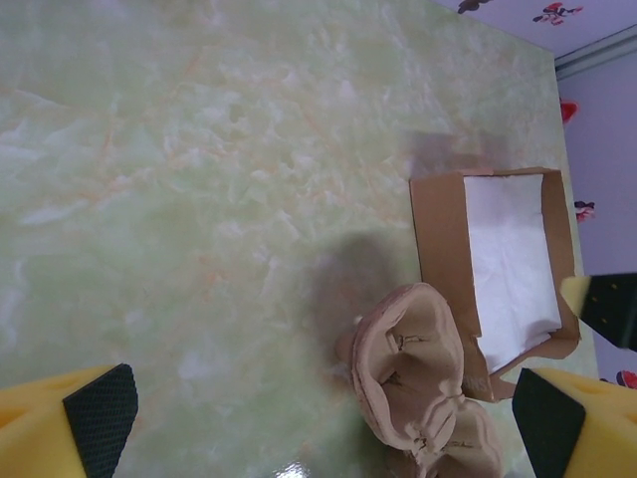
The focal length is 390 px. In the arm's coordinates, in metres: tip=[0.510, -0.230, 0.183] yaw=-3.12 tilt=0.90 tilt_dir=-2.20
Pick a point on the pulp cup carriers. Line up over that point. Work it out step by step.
Pulp cup carriers: pixel (408, 349)
Where the gripper would land: (150, 325)
Error right in the picture: about 0.206 m
Error up in the picture: about -0.022 m
Picture right, in the arm's axes = (cos(yaw), sin(yaw)) = (cos(-3.12), sin(-3.12)) = (-1.000, -0.022)
Picture up, in the arm's axes = (-sin(yaw), cos(yaw)) = (0.022, -1.000)
Move = error right * picture right + error up * picture up = 0.206 * (-1.000, -0.022) + (-0.022) * (0.022, -1.000) = (-0.206, 0.017) m
New position = tip + move = (0.510, -0.230) + (-0.206, 0.017) = (0.304, -0.213) m
Distance to move = sqrt((-0.206)^2 + 0.017^2) = 0.207 m
Lined up before moving (within 0.02 m)? 0.207 >= 0.02, so no
